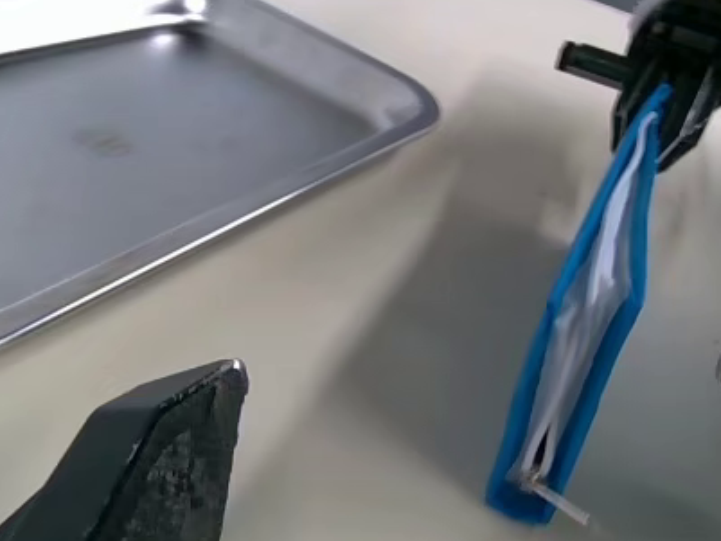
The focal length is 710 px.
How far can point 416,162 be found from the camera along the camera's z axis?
36.9 cm

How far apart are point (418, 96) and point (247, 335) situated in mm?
191

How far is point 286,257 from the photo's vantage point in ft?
0.94

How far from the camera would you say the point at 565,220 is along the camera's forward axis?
352 mm

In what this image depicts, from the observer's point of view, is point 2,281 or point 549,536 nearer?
point 549,536

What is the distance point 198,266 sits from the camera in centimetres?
27.2

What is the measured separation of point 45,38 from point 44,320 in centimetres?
22.9

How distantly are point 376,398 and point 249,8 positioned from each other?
295 millimetres

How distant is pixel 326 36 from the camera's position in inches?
16.70

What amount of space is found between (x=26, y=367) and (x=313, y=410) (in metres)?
0.09

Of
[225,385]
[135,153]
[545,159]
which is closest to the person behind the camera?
[225,385]

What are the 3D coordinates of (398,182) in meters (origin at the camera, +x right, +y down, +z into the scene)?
(0.019, -0.043, 0.349)

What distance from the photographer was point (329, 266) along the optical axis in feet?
0.94

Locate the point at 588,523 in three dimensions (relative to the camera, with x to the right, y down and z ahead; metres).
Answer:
(0.070, 0.078, 0.210)

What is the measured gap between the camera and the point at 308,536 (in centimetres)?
19.2

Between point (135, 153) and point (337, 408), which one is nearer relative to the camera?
point (337, 408)

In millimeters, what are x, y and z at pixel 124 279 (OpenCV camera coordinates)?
(-76, 3, 235)

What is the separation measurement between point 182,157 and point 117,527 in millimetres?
288

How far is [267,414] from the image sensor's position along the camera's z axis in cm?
22.3

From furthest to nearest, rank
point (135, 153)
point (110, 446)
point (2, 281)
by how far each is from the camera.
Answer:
point (135, 153), point (2, 281), point (110, 446)

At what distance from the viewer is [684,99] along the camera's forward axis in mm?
302

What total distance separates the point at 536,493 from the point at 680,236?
22.7 centimetres

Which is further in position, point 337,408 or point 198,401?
point 337,408
